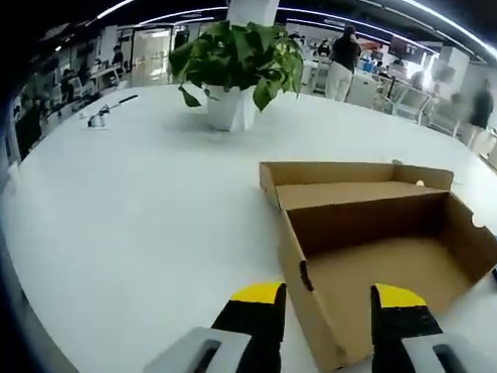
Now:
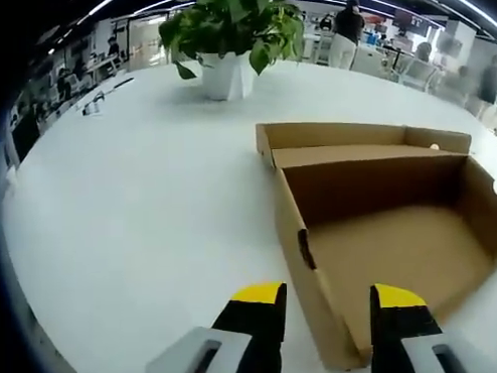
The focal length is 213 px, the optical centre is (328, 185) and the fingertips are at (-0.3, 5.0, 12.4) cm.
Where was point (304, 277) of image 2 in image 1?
[303, 299]
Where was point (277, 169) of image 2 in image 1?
[281, 211]
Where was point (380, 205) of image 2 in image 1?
[370, 237]
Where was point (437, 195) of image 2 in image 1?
[421, 227]
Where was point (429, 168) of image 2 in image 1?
[413, 205]
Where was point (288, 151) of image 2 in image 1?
[289, 189]
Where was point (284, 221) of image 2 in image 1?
[287, 251]
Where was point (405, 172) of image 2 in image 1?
[391, 209]
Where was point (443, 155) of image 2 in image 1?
[426, 193]
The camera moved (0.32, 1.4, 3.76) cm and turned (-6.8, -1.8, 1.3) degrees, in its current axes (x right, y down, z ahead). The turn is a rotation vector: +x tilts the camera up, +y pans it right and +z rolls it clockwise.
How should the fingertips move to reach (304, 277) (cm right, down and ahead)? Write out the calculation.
In image 1: (303, 299)
Lens distortion: too large to triangulate
Depth ≈ 13.8 cm
Right of the camera ≈ -1.7 cm
Down from the camera ≈ 6.4 cm
From the fingertips = (right, down, depth) − fingertips = (-1.7, 6.4, 13.8) − (-0.3, 5.0, 12.4) = (-1.4, 1.4, 1.4) cm
Between the fingers? maybe
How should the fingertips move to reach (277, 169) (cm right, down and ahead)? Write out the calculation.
In image 1: (281, 211)
Lens distortion: small
Without the rotation = (281, 211) rotated by (6.8, 1.8, -1.3) degrees = (289, 186)
Disparity in y = 186 − 169 = 17 px
Pixels from centre = 186 − 185 = 1 px
Depth = (focal length × move down − pixels from centre × move ahead) ÷ disparity = (213 × 1.4 − 1 × 3.76) ÷ 17 = (298.2 − 3.76) ÷ 17 = 294.44 ÷ 17 = 17.3 cm
Right of the camera ≈ -4.3 cm
Down from the camera ≈ -1.3 cm
From the fingertips = (right, down, depth) − fingertips = (-4.3, -1.3, 17.3) − (-0.3, 5.0, 12.4) = (-4.0, -6.3, 4.9) cm
Between the fingers? no
